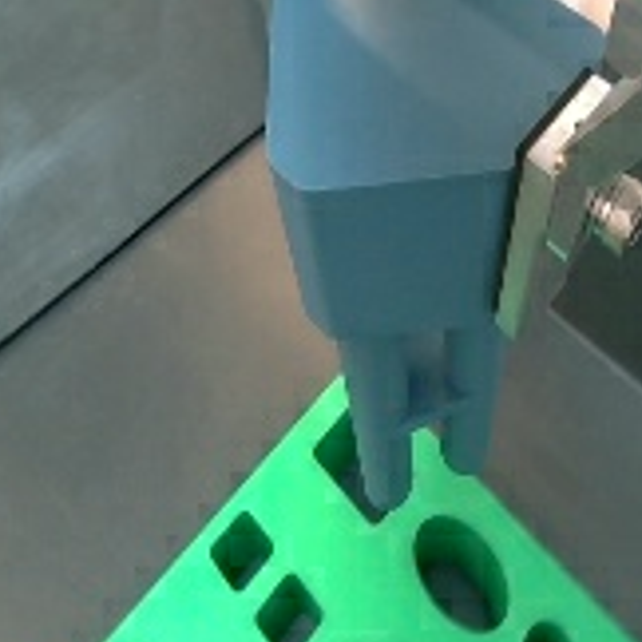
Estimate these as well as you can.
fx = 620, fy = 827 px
[request] in the picture how much farther away the spot at column 227, row 21 is than the spot at column 386, row 426
Options: 63.7 centimetres | 186.6 centimetres | 37.2 centimetres | 109.0 centimetres
[reply] 37.2 centimetres
[request] Taking depth into account, what's the distance between the spot at column 227, row 21 and the spot at column 168, row 326?
Options: 15.3 centimetres | 22.2 centimetres | 10.5 centimetres
[reply] 22.2 centimetres
[request] Say whether the spot at column 525, row 616 sits closer to the lens than the spot at column 77, row 243 does.
Options: Yes | No
[reply] Yes
